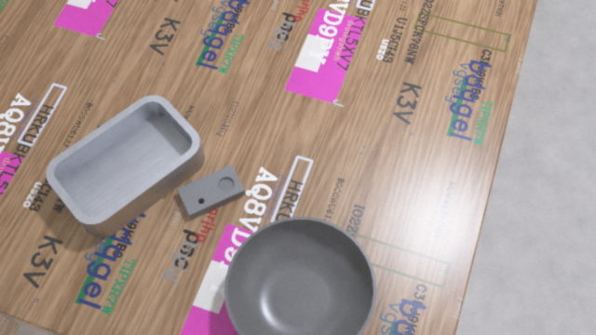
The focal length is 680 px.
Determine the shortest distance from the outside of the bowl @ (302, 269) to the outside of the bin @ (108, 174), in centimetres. 11 centimetres
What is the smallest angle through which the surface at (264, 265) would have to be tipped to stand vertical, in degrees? 55°
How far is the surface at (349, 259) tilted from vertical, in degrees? 39°
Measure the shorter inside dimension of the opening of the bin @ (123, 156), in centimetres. 8 centimetres
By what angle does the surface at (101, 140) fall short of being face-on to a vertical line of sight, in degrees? 89°
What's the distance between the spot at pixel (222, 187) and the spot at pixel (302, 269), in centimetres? 12 centimetres
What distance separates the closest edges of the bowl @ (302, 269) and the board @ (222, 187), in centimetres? 6 centimetres
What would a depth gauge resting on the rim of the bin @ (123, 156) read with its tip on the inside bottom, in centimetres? 3 centimetres
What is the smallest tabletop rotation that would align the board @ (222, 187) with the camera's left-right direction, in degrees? 26°
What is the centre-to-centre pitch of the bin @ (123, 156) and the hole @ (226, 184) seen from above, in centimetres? 11 centimetres
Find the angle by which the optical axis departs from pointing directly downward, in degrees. 27°
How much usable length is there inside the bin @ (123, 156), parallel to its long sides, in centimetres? 13 centimetres
